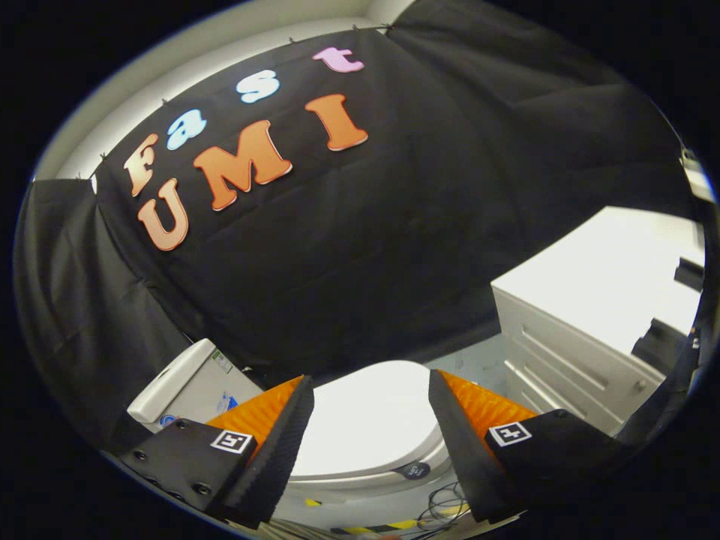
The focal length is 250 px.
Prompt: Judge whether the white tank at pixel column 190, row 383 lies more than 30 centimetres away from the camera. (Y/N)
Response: Y

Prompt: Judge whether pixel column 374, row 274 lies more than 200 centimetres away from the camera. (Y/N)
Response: N

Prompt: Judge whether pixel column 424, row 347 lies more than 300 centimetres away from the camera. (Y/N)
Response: N

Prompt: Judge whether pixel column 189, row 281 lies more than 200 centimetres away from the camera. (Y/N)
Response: N

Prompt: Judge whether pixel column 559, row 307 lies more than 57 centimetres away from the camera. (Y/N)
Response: N

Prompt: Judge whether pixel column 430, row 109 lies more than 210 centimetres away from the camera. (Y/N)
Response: N

